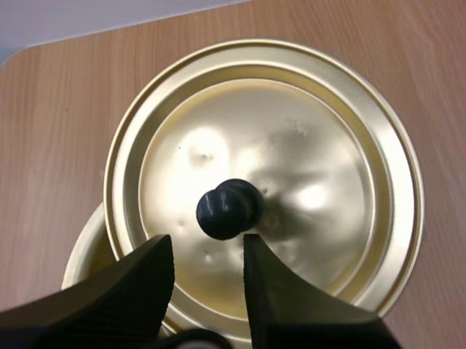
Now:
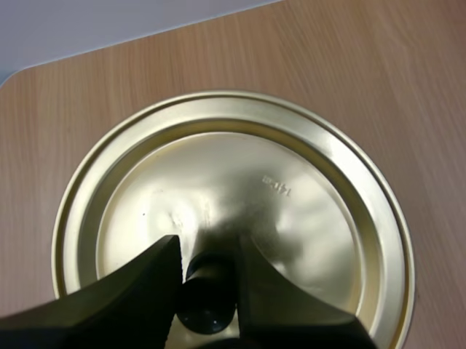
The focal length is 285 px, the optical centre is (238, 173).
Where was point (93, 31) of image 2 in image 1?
[102, 9]
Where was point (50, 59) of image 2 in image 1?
[56, 38]
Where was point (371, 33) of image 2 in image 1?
[394, 26]
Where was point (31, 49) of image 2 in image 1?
[37, 24]
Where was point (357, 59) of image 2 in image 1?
[378, 53]
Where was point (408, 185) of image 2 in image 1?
[429, 189]
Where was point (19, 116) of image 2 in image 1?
[18, 93]
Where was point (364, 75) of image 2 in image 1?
[384, 69]
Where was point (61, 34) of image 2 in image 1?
[68, 9]
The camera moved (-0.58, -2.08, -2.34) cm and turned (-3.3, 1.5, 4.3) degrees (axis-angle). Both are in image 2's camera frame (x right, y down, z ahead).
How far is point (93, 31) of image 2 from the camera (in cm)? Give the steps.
In image 1: (102, 9)
Lens distortion: small
Corrected for the turn = (102, 9) rotated by (3.3, -1.5, -4.3) degrees = (74, -4)
Parallax in y = -4 − 31 = -35 px
Pixels from centre = -4 − 173 = -177 px
Depth = (focal length × move down − pixels from centre × move ahead) / parallax = (285 × (-2.08) − (-177) × (-2.34)) / (-35) = (-592.8 − 414.18) / (-35) = -1006.98 / (-35) = 28.8 cm
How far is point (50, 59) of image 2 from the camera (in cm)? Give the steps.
In image 1: (56, 38)
Lens distortion: small
Corrected for the turn = (56, 38) rotated by (3.3, -1.5, -4.3) degrees = (29, 30)
Parallax in y = 30 − 59 = -29 px
Pixels from centre = 30 − 173 = -143 px
Depth = (focal length × move down − pixels from centre × move ahead) / parallax = (285 × (-2.08) − (-143) × (-2.34)) / (-29) = (-592.8 − 334.62) / (-29) = -927.42 / (-29) = 32.0 cm
